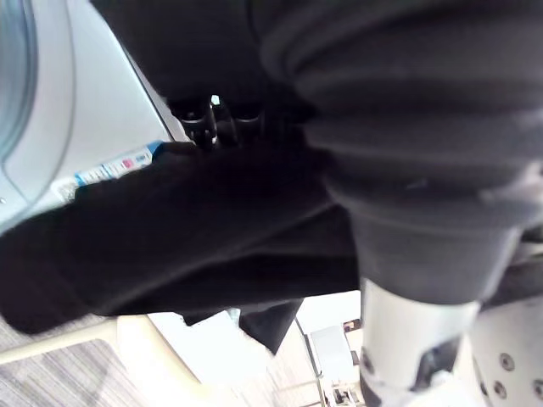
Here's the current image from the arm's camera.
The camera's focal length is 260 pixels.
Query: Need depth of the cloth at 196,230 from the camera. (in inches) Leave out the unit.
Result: 3.9
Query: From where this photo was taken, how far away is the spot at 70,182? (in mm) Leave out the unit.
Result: 236
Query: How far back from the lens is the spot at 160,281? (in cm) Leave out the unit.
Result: 10.3
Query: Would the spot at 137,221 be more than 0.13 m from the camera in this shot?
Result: nope
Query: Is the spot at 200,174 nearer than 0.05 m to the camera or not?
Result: nope
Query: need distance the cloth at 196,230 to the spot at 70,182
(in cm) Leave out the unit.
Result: 21.3
